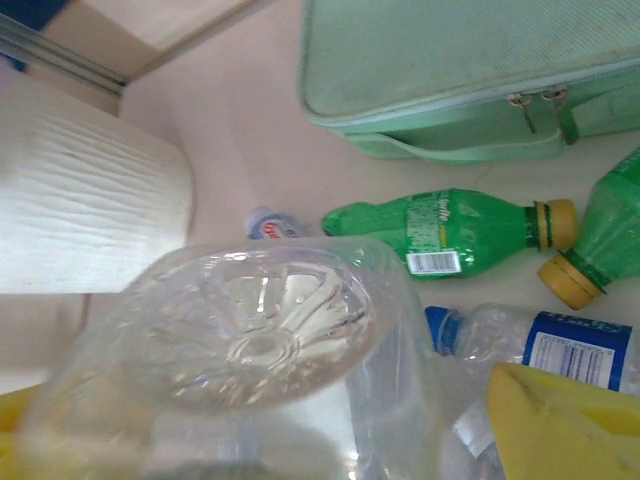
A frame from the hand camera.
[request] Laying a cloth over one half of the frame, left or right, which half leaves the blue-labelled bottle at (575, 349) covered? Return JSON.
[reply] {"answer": "right"}
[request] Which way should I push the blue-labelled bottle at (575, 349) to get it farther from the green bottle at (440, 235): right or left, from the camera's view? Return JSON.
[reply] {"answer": "right"}
